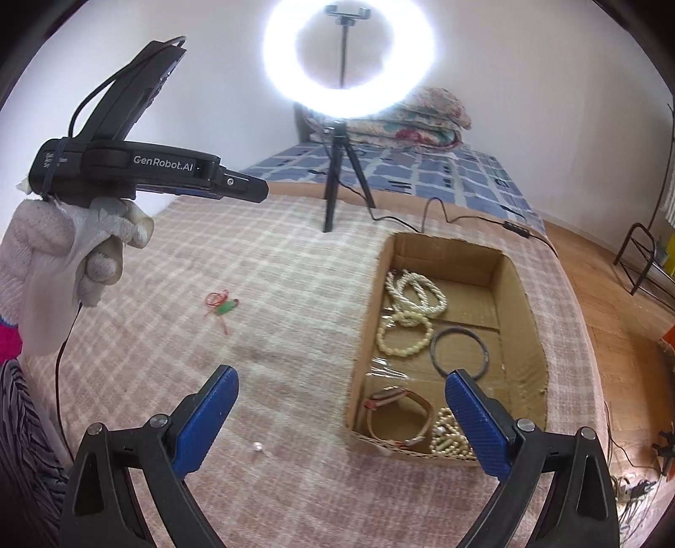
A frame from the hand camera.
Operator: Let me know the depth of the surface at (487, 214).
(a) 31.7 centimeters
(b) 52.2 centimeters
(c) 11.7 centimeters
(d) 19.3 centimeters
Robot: (b) 52.2 centimeters
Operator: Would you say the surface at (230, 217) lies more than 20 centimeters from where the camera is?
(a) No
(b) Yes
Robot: (b) Yes
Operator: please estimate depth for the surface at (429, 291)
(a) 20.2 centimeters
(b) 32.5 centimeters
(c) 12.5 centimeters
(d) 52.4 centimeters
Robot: (b) 32.5 centimeters
